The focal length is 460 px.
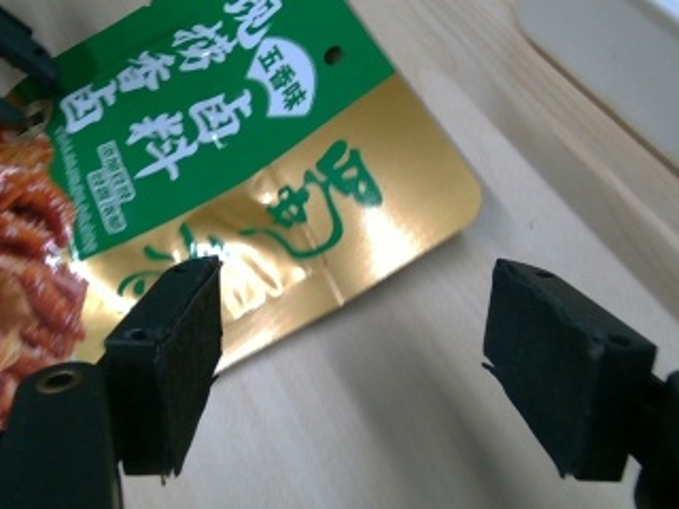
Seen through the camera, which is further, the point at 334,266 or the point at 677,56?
the point at 334,266

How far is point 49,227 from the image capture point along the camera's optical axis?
168 millimetres

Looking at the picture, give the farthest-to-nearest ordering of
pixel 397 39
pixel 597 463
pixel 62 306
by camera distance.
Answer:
pixel 397 39
pixel 62 306
pixel 597 463

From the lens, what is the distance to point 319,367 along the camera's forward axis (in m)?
0.147

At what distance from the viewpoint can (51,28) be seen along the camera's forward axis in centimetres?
22.3

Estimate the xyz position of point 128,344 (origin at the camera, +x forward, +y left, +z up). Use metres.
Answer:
(0.064, 0.030, -0.013)

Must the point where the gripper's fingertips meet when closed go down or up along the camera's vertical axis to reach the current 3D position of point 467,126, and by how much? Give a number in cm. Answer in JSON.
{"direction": "up", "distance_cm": 5.1}

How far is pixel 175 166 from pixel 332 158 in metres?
0.061

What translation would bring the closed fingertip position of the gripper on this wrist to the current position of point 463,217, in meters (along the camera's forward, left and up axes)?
(0.024, -0.034, 0.017)

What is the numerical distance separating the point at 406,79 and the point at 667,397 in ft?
0.452

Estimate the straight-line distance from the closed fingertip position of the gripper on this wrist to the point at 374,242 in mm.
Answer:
34

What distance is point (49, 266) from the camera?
163 millimetres

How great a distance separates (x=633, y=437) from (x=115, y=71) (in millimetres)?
210

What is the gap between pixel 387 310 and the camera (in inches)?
5.83

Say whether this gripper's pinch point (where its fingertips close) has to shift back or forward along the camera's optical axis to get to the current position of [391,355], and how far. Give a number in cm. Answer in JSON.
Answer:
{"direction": "forward", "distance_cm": 3.1}

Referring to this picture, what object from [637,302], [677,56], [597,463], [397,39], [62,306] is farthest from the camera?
[397,39]

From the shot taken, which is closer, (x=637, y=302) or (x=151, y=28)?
(x=637, y=302)

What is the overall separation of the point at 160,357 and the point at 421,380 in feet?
0.306

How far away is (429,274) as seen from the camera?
14.9cm

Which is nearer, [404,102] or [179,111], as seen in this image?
[404,102]

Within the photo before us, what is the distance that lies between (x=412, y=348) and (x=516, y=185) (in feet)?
0.205

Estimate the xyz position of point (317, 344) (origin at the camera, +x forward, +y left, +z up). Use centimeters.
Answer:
(14.9, 0.7, -2.9)

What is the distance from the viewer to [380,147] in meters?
0.150

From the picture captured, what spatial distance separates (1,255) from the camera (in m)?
0.168

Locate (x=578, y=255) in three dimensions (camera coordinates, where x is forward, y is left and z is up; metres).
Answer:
(0.143, -0.071, 0.000)

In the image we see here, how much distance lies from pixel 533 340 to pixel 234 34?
0.164 meters

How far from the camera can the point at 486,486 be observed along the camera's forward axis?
128mm
